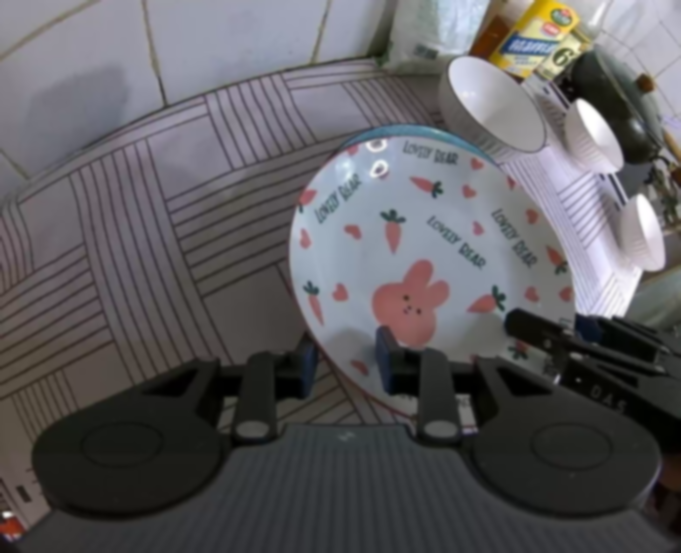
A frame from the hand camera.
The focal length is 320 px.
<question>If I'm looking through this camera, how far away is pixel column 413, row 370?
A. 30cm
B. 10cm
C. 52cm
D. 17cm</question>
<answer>B</answer>
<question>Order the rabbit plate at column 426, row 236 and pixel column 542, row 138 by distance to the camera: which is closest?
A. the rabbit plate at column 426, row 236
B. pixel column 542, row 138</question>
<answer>A</answer>
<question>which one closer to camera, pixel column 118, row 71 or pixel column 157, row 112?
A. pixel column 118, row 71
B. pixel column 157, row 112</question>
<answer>A</answer>
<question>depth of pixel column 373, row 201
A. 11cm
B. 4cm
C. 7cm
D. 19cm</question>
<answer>D</answer>
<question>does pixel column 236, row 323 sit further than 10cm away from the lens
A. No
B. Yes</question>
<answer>B</answer>
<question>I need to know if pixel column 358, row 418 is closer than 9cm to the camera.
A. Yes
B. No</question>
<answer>B</answer>
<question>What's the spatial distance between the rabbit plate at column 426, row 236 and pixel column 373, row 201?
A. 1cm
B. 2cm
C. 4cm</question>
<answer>C</answer>
